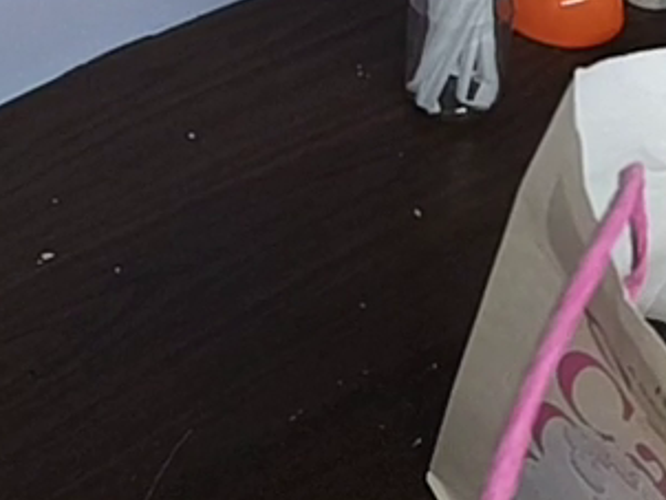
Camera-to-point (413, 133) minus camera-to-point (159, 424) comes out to 12.2 centimeters.
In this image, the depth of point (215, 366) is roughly 42.8 centimeters.
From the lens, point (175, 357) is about 43.2 centimeters away.
